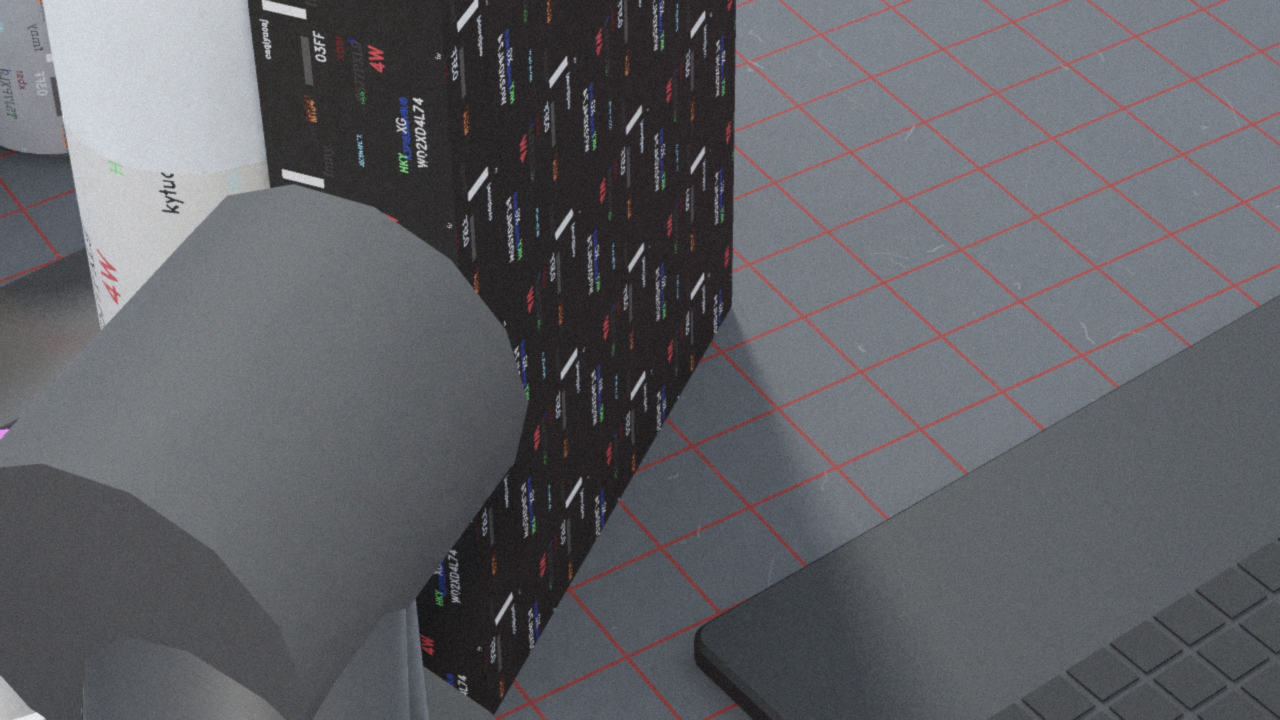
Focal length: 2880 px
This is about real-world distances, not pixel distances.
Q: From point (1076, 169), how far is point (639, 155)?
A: 10.5 inches
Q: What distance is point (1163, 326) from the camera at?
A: 40.9 inches
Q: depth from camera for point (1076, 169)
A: 43.7 inches
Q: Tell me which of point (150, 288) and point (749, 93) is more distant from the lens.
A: Point (749, 93)
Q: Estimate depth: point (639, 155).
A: 35.5 inches
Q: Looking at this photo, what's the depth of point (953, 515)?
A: 37.4 inches
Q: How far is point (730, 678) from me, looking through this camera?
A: 35.4 inches
